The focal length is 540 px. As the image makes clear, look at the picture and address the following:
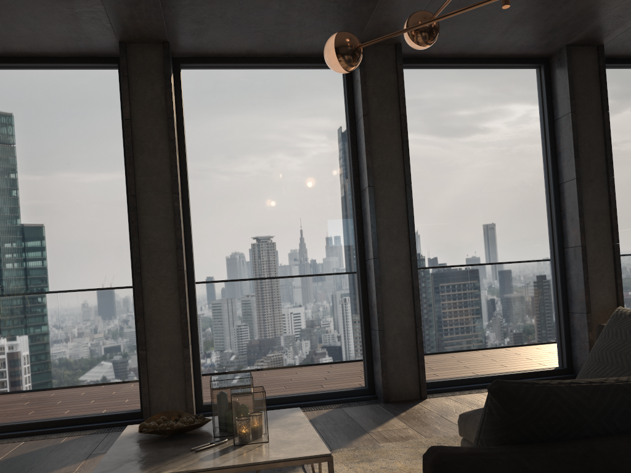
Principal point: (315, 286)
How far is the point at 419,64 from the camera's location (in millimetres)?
4916

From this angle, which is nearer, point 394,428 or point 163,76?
point 394,428

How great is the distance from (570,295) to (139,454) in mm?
4175

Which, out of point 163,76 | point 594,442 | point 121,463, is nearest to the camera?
point 594,442

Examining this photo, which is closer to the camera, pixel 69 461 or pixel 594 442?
pixel 594 442

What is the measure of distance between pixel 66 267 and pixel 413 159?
3105mm

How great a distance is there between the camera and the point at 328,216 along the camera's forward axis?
4.77m

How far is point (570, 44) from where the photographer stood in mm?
4852

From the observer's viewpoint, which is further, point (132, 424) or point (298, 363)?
point (298, 363)

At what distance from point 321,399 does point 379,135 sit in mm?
2294

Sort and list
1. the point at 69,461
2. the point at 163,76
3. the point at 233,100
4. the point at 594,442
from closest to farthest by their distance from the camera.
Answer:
the point at 594,442 < the point at 69,461 < the point at 163,76 < the point at 233,100

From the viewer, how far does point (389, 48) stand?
15.1 feet

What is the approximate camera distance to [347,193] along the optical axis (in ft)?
15.8

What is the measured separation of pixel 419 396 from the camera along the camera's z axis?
15.0 feet

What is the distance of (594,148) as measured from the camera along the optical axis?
16.1 feet

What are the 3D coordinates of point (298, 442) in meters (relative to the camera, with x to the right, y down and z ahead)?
(-0.07, 0.66, 2.31)

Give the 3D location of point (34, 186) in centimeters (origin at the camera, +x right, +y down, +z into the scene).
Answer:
(-226, -81, 438)

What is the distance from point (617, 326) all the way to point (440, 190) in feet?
9.01

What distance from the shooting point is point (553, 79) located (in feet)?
16.6

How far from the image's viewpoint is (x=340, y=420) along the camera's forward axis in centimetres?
399

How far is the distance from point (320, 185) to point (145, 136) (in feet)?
4.89

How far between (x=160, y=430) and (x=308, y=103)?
329 centimetres

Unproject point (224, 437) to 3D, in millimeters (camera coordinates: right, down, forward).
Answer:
(-415, 691, 2484)
